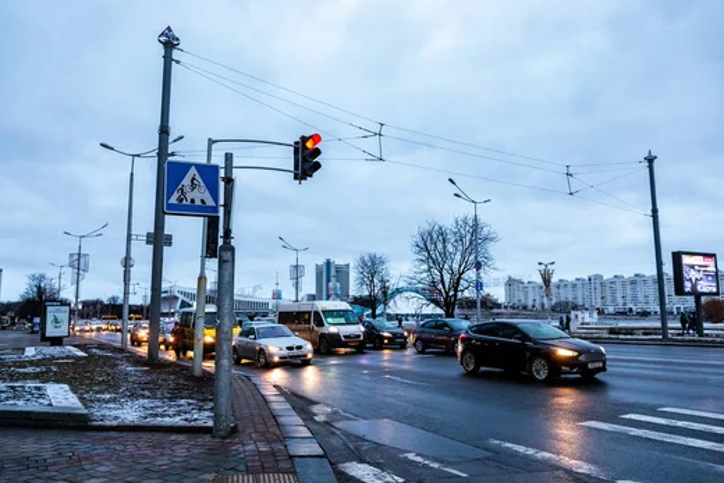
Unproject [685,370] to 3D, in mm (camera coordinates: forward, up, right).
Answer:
(14267, -3285, 8202)

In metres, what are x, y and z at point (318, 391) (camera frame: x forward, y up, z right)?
(12.34, -3.29, -0.96)

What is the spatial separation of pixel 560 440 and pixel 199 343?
9456 millimetres

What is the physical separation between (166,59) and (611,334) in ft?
109

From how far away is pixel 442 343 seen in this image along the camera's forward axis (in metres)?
24.2

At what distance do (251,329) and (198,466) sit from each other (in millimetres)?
15536

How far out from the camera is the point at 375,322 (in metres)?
31.3

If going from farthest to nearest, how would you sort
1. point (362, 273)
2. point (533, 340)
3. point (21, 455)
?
point (362, 273)
point (533, 340)
point (21, 455)

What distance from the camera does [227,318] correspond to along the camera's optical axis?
23.1 ft

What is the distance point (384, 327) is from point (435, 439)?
2264 centimetres

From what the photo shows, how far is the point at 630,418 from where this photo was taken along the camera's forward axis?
8.31m

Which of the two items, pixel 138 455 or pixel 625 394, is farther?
pixel 625 394

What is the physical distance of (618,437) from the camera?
23.2 ft

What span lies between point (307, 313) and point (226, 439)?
21.6 m

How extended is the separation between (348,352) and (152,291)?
11.4 meters

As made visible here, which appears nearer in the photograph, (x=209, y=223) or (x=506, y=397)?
(x=209, y=223)

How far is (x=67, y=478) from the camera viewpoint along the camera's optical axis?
4868 millimetres

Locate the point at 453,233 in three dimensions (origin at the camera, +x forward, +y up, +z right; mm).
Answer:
(51088, 741, 8250)

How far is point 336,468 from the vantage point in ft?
19.4

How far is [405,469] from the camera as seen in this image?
5.84 meters

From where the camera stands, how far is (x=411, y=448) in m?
6.79

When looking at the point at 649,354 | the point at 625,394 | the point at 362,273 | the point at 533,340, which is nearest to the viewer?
the point at 625,394
